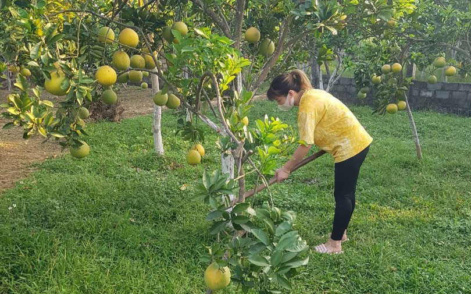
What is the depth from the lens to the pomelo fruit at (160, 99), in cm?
250.0
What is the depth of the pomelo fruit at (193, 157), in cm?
275.0
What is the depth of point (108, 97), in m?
2.365
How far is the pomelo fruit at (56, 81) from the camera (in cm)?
168.4
